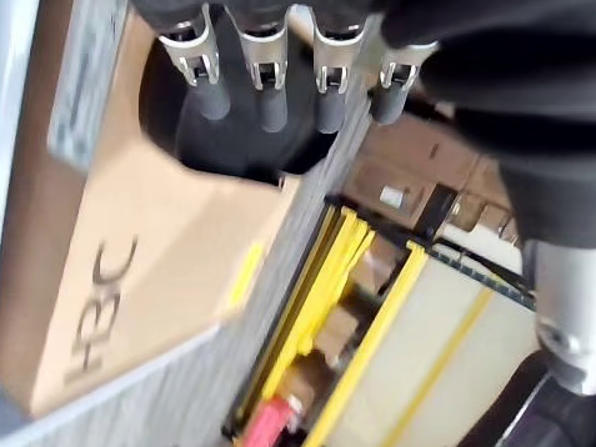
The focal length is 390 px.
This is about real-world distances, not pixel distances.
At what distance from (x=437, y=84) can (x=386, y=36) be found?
16 millimetres

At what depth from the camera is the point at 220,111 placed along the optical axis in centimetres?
15.0

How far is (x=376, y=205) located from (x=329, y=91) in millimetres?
1737

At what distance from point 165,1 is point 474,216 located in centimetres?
179.9

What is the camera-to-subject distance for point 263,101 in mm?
154

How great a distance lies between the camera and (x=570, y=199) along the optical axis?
0.280 ft

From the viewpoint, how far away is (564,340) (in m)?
0.131

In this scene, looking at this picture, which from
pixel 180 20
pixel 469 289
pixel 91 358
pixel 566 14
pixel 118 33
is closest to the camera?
pixel 566 14

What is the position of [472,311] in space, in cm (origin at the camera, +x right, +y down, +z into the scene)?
(85.2, 43.3, 190.0)

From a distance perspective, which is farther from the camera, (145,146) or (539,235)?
(145,146)

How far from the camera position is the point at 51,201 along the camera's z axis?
0.896ft

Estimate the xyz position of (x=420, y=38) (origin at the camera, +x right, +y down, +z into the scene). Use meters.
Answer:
(0.019, -0.029, 0.063)

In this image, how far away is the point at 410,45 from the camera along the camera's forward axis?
67 millimetres

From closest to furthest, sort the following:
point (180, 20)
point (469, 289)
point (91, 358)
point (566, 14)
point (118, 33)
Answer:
point (566, 14) < point (180, 20) < point (118, 33) < point (91, 358) < point (469, 289)

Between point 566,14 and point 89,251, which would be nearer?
point 566,14

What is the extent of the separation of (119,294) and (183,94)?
0.574 ft

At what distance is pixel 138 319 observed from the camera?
0.358 metres

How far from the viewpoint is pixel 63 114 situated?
25.7 centimetres

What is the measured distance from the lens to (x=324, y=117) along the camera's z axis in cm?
17.9

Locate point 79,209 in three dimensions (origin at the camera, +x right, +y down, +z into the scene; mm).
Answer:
(-149, -9, 269)

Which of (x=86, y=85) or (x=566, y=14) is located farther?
(x=86, y=85)

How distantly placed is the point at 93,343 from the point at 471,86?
0.353 m

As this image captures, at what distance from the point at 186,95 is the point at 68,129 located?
8.1 centimetres
